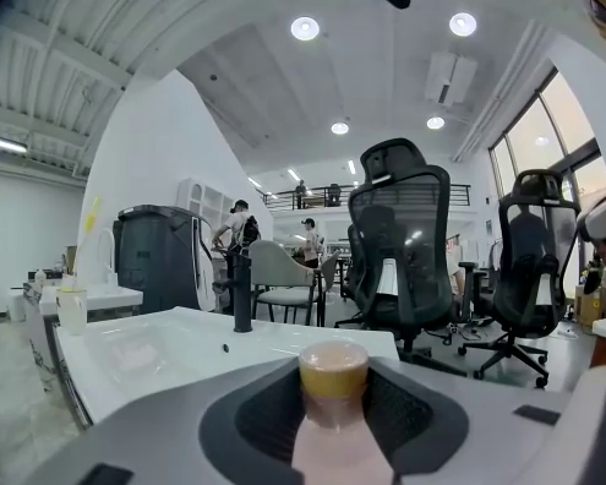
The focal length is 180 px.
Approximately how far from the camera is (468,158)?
4.512 m

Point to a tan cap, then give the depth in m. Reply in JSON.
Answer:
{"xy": [333, 369], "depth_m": 0.072}

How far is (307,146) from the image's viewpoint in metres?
6.185

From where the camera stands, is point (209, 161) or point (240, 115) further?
point (240, 115)

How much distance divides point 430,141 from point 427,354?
256.97 inches

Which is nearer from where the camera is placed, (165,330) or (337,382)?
(337,382)

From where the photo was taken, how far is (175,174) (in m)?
2.338

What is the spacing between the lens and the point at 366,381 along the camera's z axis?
75mm

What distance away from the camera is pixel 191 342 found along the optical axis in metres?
0.335

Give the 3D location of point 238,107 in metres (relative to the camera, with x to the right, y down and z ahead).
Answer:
(-2.029, -4.126, 5.032)

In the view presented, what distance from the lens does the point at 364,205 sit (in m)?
0.876

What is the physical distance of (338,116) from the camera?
201.00 inches

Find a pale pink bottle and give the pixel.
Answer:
[344,472]

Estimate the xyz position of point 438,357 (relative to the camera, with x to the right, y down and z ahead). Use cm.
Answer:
(96.2, 80.4, 94.7)

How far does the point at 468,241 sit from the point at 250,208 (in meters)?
6.323

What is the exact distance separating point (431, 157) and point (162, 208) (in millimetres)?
7033

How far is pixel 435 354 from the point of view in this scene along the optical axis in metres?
0.990

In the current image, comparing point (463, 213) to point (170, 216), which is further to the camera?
point (463, 213)

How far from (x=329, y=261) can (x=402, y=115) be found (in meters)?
5.487
